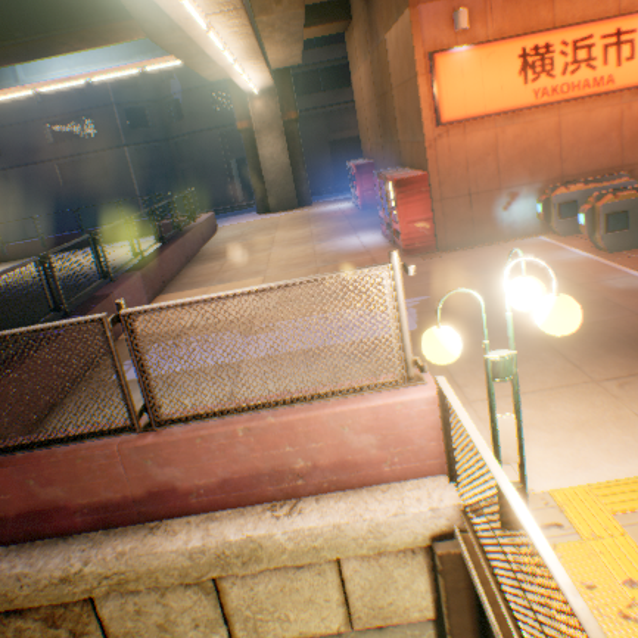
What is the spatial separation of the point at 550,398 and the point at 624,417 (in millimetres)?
716

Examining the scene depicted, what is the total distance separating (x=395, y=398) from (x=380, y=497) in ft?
3.05

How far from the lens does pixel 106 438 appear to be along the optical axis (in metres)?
4.62

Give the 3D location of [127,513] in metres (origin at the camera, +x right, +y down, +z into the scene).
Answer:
(-1.86, 1.84, 4.74)

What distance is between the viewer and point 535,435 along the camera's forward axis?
16.8ft

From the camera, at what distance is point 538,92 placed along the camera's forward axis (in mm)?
10648

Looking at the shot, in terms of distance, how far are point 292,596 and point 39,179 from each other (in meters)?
38.2

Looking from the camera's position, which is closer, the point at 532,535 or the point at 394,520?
the point at 532,535

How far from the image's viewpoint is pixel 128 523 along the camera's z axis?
4784 millimetres

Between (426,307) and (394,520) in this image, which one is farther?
(426,307)

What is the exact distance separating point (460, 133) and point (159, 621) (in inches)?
427

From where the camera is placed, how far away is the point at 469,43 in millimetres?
10363

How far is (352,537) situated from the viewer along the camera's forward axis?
4.47 m

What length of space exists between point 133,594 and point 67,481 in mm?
1280

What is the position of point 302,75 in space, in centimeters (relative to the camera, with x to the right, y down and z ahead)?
(-122, -1797, 3278)

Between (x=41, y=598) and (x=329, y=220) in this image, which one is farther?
(x=329, y=220)

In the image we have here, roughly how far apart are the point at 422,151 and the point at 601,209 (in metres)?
4.20

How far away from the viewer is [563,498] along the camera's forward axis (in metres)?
4.31

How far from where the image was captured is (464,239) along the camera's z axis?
474 inches

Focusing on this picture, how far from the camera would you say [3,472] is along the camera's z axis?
14.8 feet

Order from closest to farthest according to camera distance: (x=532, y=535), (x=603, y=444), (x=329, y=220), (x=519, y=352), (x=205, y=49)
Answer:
(x=532, y=535) < (x=603, y=444) < (x=519, y=352) < (x=205, y=49) < (x=329, y=220)

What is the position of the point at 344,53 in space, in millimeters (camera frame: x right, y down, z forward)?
(1768, -19052, 31797)

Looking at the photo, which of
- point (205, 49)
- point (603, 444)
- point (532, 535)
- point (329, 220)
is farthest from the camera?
point (329, 220)
